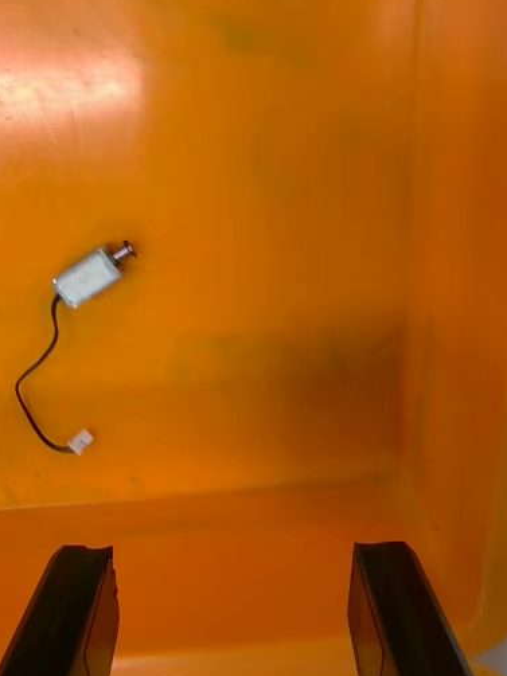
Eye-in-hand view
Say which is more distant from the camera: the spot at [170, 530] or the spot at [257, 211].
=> Of the spot at [170, 530] and the spot at [257, 211], the more distant from the viewpoint is the spot at [170, 530].
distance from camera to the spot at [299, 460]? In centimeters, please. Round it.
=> The spot at [299, 460] has a depth from the camera of 22 centimetres.
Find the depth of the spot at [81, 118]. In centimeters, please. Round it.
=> The camera sees the spot at [81, 118] at a depth of 16 centimetres.
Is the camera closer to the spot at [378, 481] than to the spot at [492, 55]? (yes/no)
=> No.
